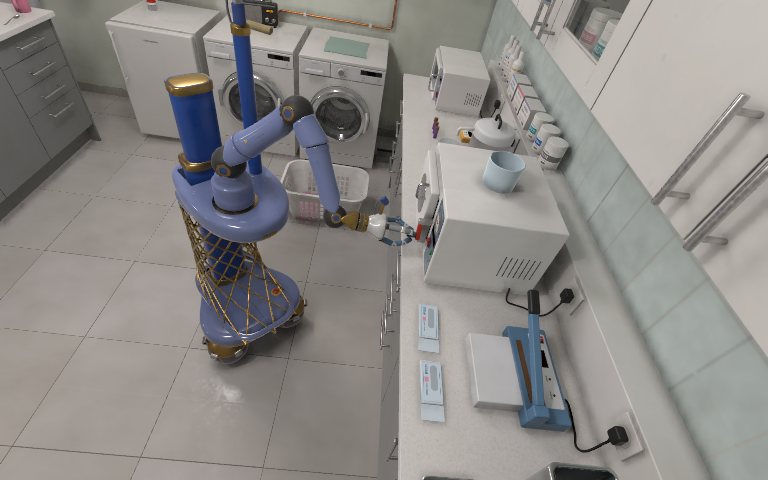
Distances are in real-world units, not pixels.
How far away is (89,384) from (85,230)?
3.474ft

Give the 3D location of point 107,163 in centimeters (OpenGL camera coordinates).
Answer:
(-202.1, 55.9, -282.7)

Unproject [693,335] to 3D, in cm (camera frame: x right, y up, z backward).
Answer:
(71.4, -22.0, -89.2)

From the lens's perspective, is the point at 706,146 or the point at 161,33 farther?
the point at 161,33

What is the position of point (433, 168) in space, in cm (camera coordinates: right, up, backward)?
(16.4, 23.7, -128.2)

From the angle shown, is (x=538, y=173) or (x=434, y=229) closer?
(x=434, y=229)

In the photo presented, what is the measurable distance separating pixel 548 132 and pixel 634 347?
911mm

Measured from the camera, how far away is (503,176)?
3.739 feet

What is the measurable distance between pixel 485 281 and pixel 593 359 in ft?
1.205

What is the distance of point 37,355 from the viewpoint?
1818 millimetres

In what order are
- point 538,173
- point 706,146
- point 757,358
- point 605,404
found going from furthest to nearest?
point 538,173 → point 605,404 → point 757,358 → point 706,146

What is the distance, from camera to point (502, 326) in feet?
3.961

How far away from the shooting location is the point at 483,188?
3.911 feet

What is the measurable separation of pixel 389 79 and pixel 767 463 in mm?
3193

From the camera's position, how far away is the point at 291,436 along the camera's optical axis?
1.734m

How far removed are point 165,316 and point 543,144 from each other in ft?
6.694

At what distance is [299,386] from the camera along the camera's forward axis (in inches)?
74.64

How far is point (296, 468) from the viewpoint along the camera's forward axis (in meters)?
1.650

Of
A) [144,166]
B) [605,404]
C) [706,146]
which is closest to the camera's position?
[706,146]

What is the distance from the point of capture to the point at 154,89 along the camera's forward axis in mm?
2811

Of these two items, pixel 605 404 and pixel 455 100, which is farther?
pixel 455 100

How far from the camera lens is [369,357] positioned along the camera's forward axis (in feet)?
6.750

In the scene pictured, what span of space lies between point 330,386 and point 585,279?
4.275 feet
